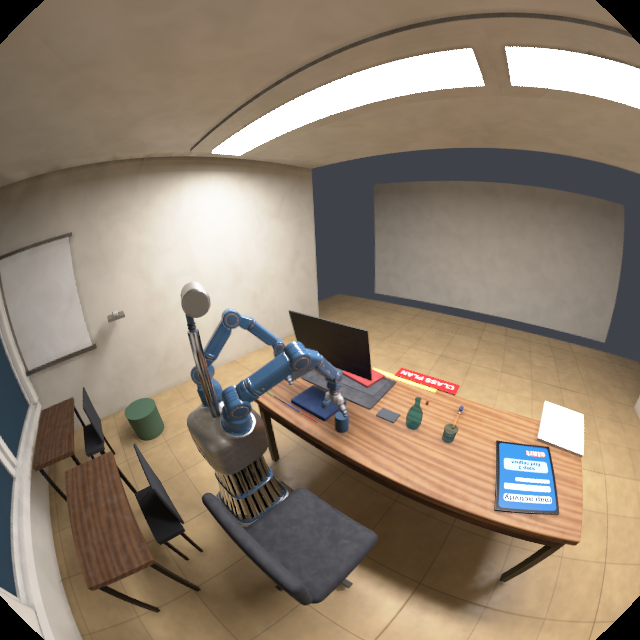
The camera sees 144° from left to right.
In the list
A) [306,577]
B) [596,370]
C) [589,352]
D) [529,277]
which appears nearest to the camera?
[306,577]

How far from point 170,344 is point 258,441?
2436 mm

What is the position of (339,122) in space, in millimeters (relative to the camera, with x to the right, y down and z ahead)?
(200, -2025, 2057)

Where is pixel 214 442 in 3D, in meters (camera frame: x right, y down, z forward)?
(-0.477, 0.554, 0.991)

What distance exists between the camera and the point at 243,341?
12.578 feet

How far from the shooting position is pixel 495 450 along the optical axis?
1.041 m

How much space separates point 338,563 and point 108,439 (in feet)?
8.980

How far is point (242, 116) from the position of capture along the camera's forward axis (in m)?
1.668

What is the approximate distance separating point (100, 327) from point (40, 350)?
0.854 m

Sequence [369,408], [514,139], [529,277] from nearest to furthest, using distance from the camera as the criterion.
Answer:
[369,408]
[514,139]
[529,277]

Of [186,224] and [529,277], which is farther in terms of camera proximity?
[529,277]

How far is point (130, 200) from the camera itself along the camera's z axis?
2124 millimetres

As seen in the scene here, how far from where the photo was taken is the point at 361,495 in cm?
160.8

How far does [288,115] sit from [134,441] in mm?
3537

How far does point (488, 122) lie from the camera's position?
60.21 inches

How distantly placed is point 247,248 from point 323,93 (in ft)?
8.310

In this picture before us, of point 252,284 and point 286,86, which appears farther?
point 252,284

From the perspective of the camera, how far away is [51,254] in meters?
1.528

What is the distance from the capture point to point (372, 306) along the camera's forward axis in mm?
5947

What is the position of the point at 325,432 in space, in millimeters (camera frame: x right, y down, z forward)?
(32, 645, 1363)

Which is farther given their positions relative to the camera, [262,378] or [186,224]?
[186,224]

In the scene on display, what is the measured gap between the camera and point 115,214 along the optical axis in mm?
2035

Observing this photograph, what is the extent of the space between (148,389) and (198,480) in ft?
5.486
